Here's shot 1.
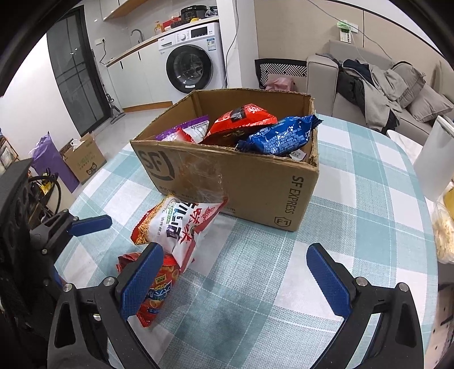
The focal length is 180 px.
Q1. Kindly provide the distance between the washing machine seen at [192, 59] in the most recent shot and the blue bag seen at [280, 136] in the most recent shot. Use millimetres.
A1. 1597 mm

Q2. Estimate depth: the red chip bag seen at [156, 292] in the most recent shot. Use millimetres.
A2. 133 mm

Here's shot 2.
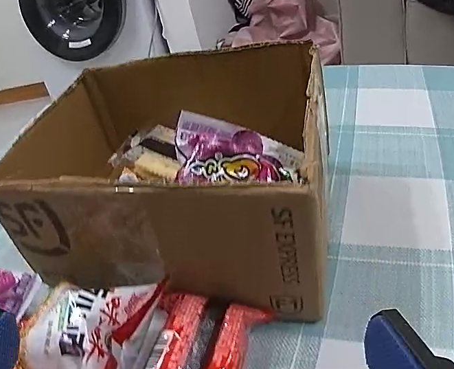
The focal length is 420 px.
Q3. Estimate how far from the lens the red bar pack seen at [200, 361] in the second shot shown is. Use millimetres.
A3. 194 mm

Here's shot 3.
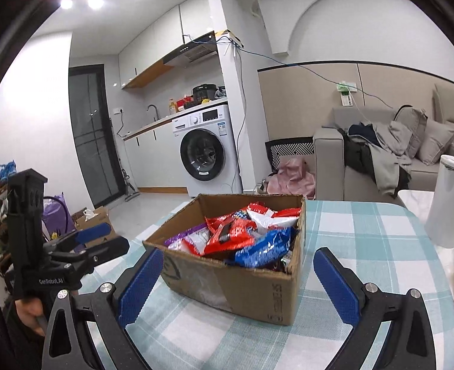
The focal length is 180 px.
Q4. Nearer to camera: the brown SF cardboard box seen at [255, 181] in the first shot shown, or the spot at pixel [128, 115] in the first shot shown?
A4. The brown SF cardboard box seen at [255, 181] in the first shot shown

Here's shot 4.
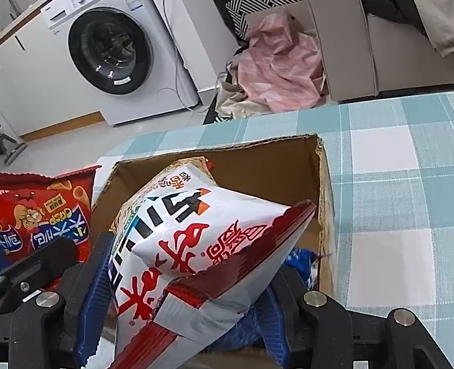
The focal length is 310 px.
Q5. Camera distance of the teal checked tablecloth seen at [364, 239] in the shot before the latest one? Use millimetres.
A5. 257 mm

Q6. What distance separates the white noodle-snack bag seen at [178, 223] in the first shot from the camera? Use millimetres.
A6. 152 mm

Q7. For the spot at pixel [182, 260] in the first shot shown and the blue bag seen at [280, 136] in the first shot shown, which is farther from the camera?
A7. The spot at pixel [182, 260] in the first shot shown

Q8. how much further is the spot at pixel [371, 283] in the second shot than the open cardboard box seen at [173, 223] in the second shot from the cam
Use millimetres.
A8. 45 mm

